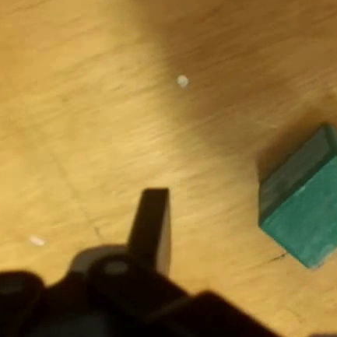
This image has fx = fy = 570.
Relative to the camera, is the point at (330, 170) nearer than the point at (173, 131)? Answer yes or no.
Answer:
Yes
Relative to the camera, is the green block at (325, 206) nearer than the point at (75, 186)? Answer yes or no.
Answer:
Yes
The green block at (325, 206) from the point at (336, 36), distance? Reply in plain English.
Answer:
The actual distance between the green block at (325, 206) and the point at (336, 36) is close to 6.5 centimeters.
